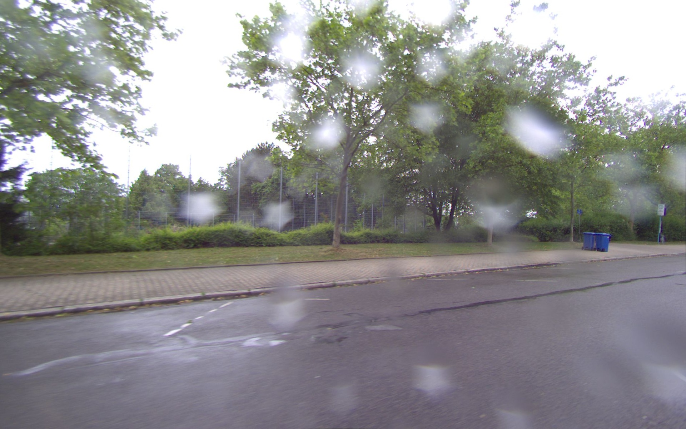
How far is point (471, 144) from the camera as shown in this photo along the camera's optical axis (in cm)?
2038

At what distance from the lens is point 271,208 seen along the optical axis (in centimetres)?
4567

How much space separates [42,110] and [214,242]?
9.07m

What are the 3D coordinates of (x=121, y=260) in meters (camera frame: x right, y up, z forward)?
(-6.24, -1.17, 9.79)

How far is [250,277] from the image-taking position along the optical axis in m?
8.76

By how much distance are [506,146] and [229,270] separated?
15017mm

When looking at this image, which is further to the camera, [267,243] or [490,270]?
[267,243]

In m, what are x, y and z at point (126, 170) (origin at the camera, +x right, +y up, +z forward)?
(-9.29, 1.88, 14.91)

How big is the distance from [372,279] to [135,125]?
1039 centimetres

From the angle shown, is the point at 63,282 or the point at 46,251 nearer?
the point at 63,282

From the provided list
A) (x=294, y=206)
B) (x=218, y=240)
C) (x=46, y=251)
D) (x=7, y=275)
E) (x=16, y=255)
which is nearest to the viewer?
(x=7, y=275)

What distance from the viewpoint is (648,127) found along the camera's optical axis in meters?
28.6

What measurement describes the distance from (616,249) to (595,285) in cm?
1540

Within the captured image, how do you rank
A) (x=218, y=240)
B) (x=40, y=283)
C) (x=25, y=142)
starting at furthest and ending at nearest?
(x=218, y=240)
(x=25, y=142)
(x=40, y=283)

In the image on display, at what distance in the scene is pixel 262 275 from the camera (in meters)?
9.11

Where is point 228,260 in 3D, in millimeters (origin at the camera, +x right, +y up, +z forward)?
(-3648, -1301, 10974)

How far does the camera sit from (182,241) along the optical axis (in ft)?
46.1

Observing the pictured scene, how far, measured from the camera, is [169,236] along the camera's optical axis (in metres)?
13.8

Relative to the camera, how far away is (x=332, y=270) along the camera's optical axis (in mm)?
10218

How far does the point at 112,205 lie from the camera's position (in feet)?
44.1

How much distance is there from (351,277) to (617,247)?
2091 centimetres

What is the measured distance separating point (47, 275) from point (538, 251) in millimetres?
18992

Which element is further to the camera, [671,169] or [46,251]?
[671,169]
